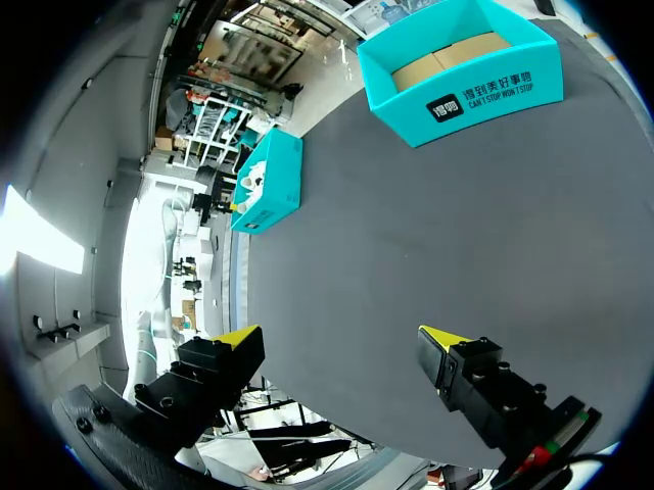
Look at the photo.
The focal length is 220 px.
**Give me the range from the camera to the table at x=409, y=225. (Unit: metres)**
Approximately 0.39 meters

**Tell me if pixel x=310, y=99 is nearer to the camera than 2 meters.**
Nope

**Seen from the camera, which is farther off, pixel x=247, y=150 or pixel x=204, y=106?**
Pixel x=204, y=106

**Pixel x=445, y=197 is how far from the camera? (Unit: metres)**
Approximately 0.34 meters

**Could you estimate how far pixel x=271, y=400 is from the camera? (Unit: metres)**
Approximately 1.70 meters

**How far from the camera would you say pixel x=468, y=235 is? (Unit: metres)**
Approximately 0.30 meters

